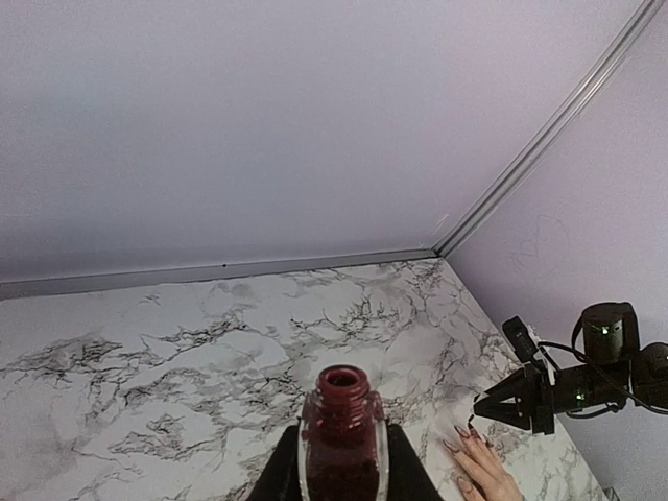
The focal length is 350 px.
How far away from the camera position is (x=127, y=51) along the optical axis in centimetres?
19.2

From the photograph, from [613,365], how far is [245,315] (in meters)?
0.44

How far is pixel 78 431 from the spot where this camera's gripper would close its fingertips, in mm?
258

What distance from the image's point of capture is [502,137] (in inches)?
22.55

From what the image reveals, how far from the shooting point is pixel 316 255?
556 mm

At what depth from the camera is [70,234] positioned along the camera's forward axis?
274 mm

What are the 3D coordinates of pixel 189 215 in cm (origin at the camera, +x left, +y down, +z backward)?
(16.3, -4.5, -35.4)

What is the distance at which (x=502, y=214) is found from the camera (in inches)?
28.47

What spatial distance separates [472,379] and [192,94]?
549mm

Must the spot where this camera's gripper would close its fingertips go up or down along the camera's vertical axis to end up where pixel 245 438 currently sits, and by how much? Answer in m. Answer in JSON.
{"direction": "down", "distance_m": 0.115}

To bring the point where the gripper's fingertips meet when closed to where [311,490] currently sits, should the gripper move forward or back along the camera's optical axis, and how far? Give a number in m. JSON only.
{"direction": "back", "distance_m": 0.029}

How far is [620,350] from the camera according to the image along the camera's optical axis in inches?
12.16

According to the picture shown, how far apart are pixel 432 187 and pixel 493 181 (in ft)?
0.69

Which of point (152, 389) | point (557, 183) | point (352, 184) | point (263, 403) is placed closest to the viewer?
point (152, 389)

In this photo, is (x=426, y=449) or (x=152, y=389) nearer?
(x=152, y=389)

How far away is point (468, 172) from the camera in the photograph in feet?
2.01

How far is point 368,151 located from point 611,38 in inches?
23.27

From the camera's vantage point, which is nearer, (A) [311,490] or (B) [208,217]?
(A) [311,490]

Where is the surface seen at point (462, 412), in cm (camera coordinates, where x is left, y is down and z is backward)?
(-17.9, 22.8, -46.2)

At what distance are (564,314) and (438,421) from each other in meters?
0.41

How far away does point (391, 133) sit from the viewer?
42.4 cm

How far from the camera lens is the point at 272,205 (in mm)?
415

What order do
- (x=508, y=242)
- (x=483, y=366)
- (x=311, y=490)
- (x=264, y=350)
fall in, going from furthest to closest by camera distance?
(x=508, y=242) → (x=483, y=366) → (x=264, y=350) → (x=311, y=490)

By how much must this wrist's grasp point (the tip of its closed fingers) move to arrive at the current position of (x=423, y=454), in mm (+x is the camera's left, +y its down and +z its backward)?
(-99, 187, -282)

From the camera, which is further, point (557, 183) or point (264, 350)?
point (557, 183)

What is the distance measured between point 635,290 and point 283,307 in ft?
2.17

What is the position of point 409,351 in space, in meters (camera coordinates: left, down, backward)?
(-0.100, 0.138, -0.497)
